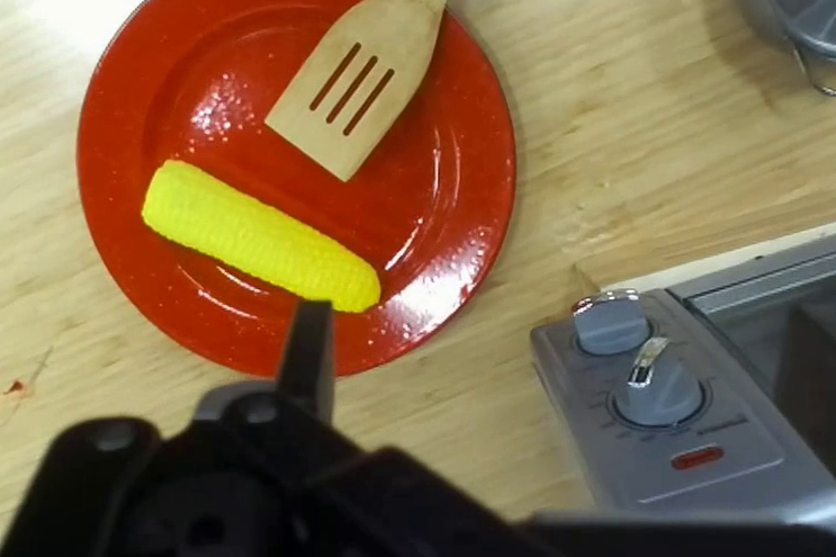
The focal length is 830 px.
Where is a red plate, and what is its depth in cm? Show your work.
Pixel: (207, 52)
Edge pixels: (124, 24), (464, 302)
Size in the image = √((464 - 124)² + (302 - 24)²) = 439 px
Actual size ≈ 25.2 cm
Depth = focal length × actual size / size in the image = 830 × 25.2 / 439 = 47.6 cm
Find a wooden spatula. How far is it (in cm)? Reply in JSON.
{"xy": [351, 89], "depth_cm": 45.9}
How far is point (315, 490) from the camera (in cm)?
9.3
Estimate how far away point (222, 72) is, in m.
0.484
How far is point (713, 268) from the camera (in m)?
0.448
